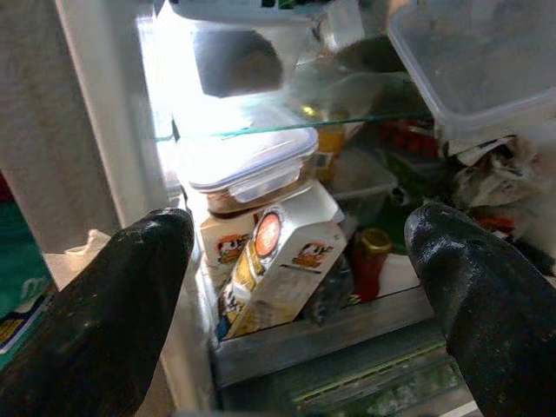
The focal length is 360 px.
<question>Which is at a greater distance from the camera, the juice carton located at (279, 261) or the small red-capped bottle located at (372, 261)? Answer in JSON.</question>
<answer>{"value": "small red-capped bottle"}</answer>
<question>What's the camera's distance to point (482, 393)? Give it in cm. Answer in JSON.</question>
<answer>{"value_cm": 6.7}</answer>
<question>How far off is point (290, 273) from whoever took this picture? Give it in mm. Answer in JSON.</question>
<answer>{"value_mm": 365}</answer>
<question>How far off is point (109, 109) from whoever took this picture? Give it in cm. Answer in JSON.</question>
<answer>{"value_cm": 9.5}</answer>
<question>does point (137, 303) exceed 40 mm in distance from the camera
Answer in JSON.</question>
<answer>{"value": true}</answer>
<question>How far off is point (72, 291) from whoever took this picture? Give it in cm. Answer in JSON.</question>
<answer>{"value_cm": 6.3}</answer>
